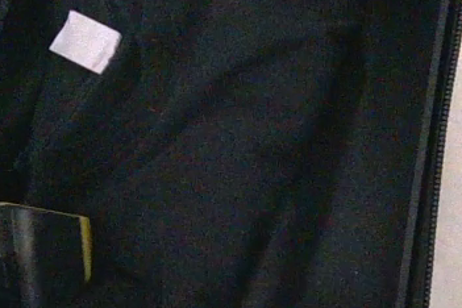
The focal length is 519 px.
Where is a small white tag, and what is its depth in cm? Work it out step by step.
Location: (84, 41)
Edges: (75, 64), (96, 21)
Size in pixels = √((96 - 75)² + (64 - 21)²) = 48 px
Actual size ≈ 3.2 cm
Depth = focal length · actual size / size in pixels = 519 · 3.2 / 48 = 34.6 cm
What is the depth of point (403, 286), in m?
0.173
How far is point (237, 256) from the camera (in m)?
0.275
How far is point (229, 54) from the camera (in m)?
0.305
